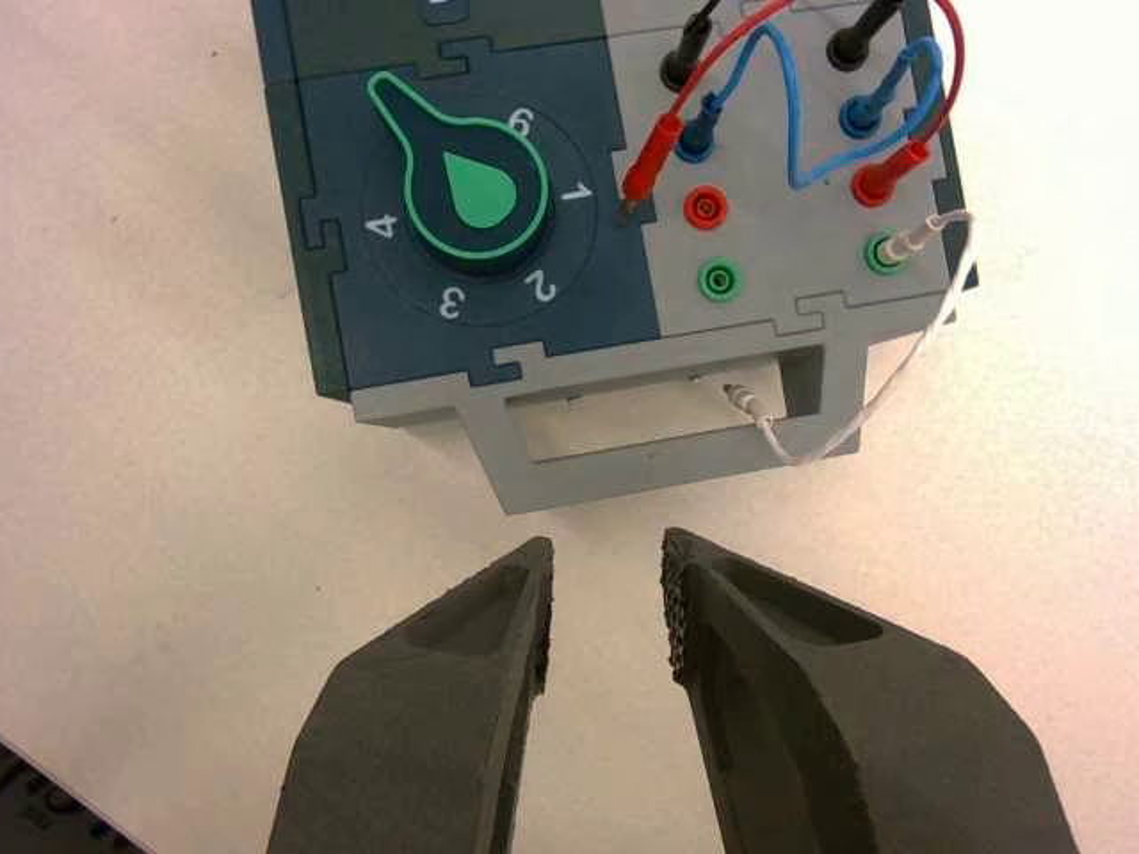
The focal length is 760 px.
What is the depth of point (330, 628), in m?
0.313
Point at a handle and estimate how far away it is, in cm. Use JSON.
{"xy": [652, 452], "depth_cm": 23.6}
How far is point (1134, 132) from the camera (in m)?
0.340
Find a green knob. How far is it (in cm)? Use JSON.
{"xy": [477, 185], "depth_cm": 21.5}
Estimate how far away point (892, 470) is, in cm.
33.1
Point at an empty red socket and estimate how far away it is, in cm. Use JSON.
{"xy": [707, 209], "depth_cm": 23.9}
